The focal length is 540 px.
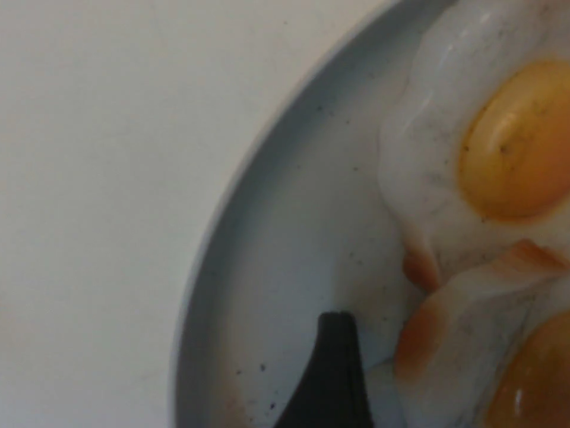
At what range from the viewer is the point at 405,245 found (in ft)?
0.408

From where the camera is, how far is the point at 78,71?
0.112 meters

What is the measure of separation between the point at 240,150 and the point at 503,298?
0.220 feet

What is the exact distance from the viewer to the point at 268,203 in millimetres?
117

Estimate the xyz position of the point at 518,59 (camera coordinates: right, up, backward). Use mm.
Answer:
(49, 33, -116)

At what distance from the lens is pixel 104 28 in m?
0.112

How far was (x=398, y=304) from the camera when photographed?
0.129 meters

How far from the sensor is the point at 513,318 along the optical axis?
0.407ft

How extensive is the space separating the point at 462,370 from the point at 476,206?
37 mm

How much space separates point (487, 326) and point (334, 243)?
38 millimetres

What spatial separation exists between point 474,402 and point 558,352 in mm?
27

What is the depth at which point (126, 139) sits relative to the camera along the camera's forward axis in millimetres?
117

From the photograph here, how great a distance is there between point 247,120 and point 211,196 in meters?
0.018

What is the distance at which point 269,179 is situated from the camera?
0.116 meters

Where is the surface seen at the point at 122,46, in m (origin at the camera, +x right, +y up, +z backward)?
(-0.034, 0.035, -0.112)

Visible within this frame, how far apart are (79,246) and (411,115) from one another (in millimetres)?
78

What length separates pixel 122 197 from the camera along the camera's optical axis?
0.119 metres

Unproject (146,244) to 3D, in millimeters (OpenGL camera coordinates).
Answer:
(-31, -7, -119)
